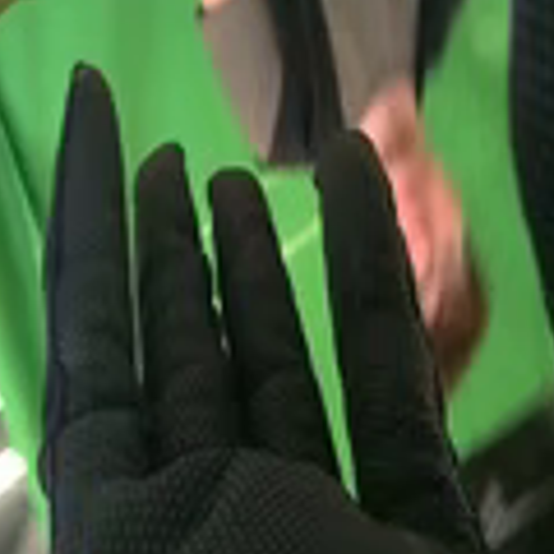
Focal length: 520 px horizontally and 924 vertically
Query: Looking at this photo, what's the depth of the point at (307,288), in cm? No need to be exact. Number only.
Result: 147
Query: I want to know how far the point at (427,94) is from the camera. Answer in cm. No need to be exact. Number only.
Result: 140
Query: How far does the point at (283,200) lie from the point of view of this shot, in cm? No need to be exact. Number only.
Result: 142
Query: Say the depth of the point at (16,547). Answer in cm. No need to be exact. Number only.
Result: 343
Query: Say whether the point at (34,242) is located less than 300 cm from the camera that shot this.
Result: yep
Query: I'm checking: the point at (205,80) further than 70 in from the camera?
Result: nope
